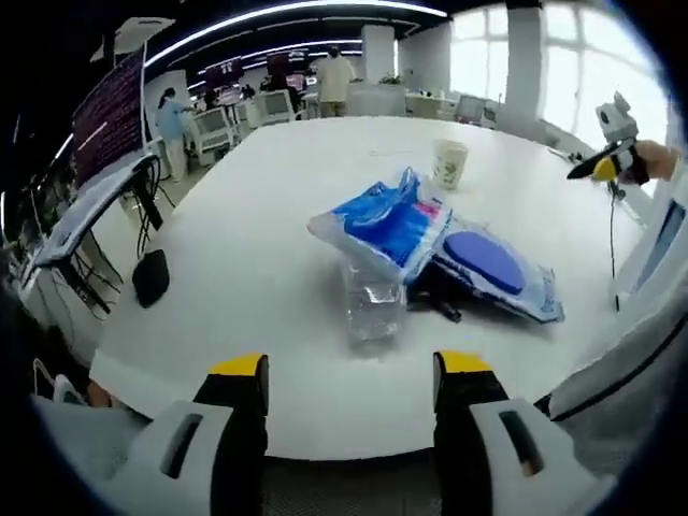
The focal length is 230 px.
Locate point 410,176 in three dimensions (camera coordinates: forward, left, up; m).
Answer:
(0.228, -0.063, 0.085)

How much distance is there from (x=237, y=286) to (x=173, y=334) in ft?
0.331

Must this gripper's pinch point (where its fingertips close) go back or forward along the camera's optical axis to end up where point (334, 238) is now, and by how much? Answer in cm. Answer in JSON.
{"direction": "forward", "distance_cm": 3.9}

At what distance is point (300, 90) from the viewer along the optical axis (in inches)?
102.39

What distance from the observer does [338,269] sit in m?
0.255

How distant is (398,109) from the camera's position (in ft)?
4.659

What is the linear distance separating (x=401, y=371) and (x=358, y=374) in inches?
1.43

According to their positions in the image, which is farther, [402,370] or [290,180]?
[290,180]

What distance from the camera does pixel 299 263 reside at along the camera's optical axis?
264 millimetres

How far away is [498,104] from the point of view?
2200mm

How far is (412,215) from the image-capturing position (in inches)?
8.64

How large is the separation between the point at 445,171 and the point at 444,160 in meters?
0.022

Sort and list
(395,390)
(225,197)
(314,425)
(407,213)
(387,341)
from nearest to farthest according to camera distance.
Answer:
(314,425), (395,390), (387,341), (407,213), (225,197)

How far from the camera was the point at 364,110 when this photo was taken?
1.448 m

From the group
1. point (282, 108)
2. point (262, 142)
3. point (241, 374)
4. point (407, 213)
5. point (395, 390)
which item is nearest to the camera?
point (241, 374)

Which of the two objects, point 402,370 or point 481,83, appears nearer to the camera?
point 402,370

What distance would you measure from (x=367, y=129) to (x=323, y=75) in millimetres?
2165

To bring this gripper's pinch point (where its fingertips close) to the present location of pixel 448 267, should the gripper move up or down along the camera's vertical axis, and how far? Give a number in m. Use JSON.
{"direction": "up", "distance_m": 0.039}

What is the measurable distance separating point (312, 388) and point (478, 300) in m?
0.190

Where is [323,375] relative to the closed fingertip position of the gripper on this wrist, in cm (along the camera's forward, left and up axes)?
(4.5, 2.1, -4.9)

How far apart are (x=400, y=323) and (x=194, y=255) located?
297 millimetres

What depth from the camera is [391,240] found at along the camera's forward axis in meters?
0.188

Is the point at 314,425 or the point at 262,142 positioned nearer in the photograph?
the point at 314,425

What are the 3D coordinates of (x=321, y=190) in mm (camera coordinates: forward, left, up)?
(392, 53, 116)

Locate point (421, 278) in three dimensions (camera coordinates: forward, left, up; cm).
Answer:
(22.3, -7.2, -2.4)

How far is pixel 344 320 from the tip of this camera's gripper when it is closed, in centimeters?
8.5

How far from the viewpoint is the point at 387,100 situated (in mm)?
1395
